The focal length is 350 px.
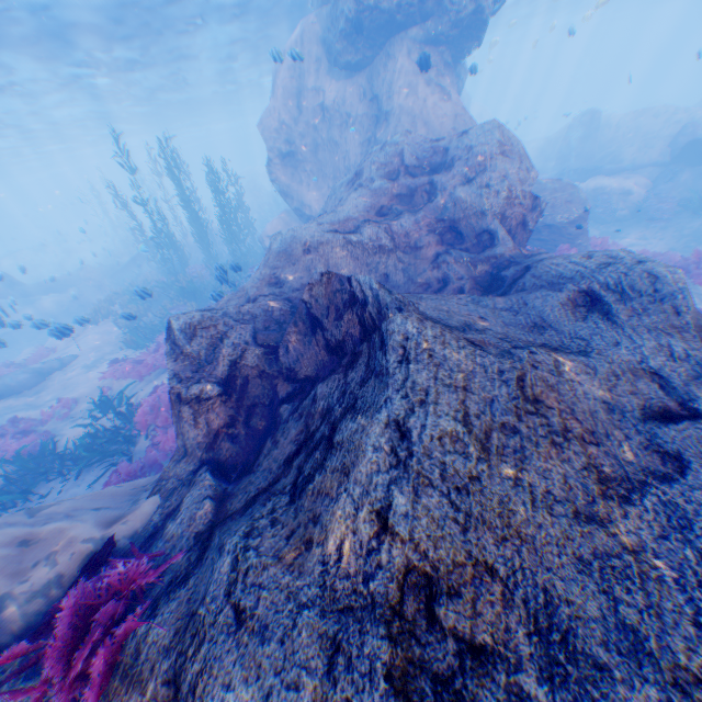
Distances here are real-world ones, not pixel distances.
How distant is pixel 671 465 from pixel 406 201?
8.54m

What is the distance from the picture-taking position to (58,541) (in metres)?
3.92

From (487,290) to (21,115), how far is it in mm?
37334

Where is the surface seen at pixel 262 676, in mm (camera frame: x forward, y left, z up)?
(2217, 558, -2054)

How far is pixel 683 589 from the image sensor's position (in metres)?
2.27

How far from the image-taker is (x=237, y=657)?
2361 mm

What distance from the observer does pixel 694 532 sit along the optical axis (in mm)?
2518

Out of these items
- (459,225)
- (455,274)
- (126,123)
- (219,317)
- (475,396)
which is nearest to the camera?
(475,396)

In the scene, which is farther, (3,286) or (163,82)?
(163,82)

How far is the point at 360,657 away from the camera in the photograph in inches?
86.9

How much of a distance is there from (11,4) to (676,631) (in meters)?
23.2

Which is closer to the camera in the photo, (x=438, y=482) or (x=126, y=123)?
(x=438, y=482)

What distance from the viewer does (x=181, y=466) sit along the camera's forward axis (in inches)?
194

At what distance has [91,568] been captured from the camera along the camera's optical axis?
3.65 m

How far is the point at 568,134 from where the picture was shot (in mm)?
25156

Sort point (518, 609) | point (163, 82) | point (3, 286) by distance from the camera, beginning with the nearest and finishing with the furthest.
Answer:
point (518, 609)
point (3, 286)
point (163, 82)

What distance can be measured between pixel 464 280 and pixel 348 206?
388 cm

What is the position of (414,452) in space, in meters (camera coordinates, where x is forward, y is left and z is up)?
(2.98, -0.54, -0.86)

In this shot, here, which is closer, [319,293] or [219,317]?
[319,293]

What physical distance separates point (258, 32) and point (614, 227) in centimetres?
2445

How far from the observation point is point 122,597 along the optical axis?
3.14 m

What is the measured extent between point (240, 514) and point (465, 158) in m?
9.45

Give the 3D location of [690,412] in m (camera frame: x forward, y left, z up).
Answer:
(3.28, -3.18, -0.58)
